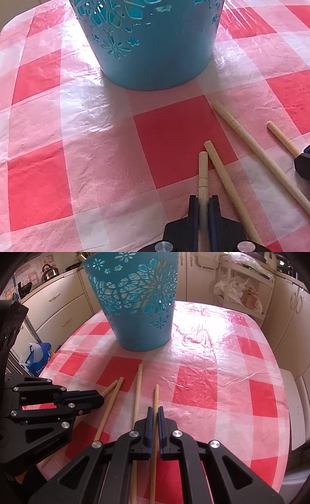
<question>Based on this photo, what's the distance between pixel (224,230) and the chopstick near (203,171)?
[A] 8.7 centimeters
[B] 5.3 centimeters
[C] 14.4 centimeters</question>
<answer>B</answer>
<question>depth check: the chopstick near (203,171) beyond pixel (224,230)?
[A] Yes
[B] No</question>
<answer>A</answer>
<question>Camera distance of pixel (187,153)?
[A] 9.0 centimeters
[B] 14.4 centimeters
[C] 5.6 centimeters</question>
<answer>B</answer>
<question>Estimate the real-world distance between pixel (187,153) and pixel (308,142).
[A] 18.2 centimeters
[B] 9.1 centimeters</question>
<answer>B</answer>
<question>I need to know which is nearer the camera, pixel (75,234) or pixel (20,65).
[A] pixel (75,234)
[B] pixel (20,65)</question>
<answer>A</answer>
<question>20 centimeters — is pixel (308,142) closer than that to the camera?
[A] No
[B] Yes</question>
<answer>B</answer>
